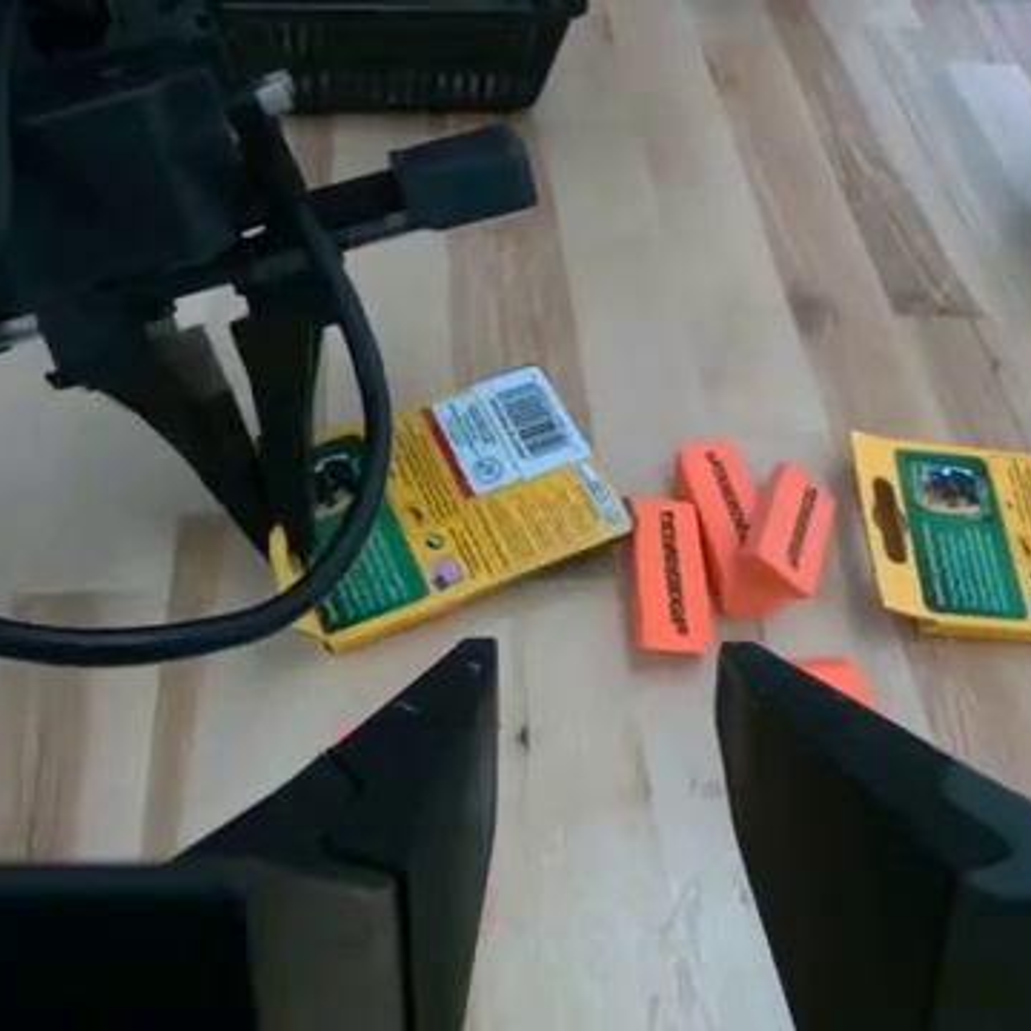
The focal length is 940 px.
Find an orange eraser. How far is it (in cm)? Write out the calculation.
Pixel: (671, 605)
Opposite edges: (631, 575), (703, 575)
Size in the image = 703 - 631 = 72 px
True size: about 2.2 cm
Depth = focal length * true size / size in the image = 940 * 2.2 / 72 = 28.7 cm
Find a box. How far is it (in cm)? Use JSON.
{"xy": [1026, 542], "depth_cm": 30.2}
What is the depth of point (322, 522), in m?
0.279
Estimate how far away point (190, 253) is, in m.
0.194
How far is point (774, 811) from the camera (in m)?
0.086
